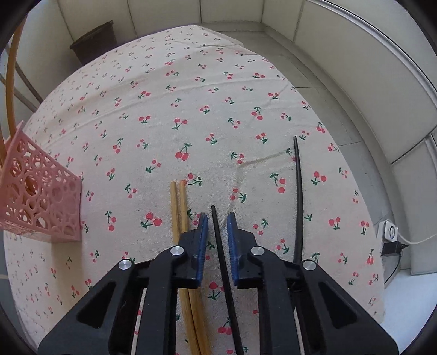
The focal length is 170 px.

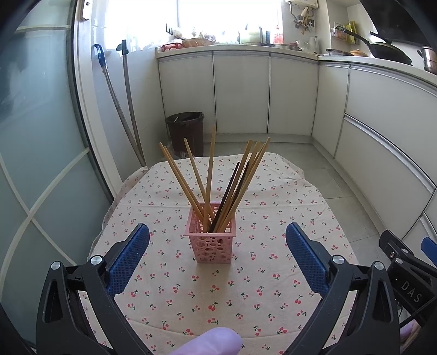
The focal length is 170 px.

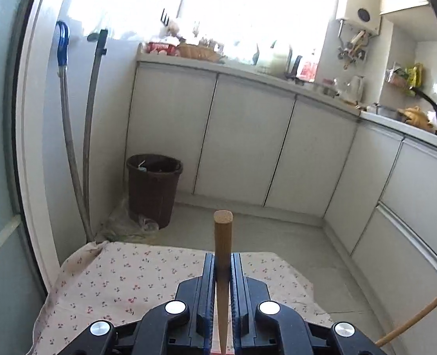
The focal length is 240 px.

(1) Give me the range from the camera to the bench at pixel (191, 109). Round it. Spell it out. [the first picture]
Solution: Seventeen centimetres.
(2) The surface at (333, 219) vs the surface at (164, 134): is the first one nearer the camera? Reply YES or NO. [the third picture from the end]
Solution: YES.
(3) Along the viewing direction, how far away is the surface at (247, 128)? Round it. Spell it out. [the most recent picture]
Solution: One hundred eighteen centimetres.
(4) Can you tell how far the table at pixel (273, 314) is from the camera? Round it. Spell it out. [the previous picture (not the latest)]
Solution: Twenty centimetres.
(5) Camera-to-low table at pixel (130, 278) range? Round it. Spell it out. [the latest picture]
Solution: Forty-seven centimetres.
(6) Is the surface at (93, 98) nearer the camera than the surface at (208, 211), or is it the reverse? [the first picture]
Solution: The surface at (208, 211).
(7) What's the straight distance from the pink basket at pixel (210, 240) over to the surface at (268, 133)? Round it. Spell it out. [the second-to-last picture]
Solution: One hundred nineteen centimetres.
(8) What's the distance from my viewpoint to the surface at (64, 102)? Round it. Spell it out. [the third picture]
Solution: Forty-five centimetres.
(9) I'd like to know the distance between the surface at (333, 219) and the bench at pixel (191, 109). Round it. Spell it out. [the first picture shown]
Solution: Eighteen centimetres.
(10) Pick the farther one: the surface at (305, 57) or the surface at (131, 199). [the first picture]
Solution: The surface at (305, 57).
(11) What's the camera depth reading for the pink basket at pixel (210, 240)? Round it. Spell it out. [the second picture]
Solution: Twenty-five centimetres.
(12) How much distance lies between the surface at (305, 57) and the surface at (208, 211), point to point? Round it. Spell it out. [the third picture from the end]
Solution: Ninety centimetres.
